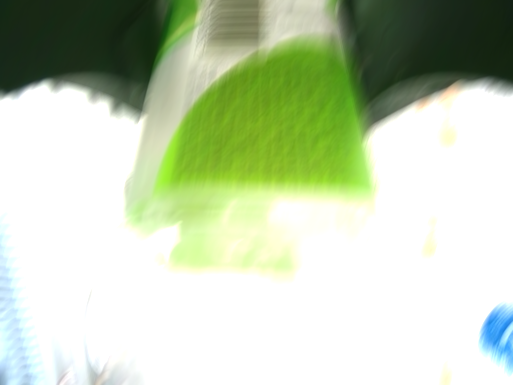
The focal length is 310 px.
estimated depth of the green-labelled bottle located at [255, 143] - 6 centimeters.
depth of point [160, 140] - 6 centimeters.
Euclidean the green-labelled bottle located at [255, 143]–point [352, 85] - 4 centimeters.
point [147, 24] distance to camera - 8 centimeters.
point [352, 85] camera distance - 8 centimeters.
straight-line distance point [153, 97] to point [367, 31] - 6 centimeters.
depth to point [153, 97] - 8 centimeters.
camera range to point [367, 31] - 8 centimeters.
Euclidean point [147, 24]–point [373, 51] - 6 centimeters.
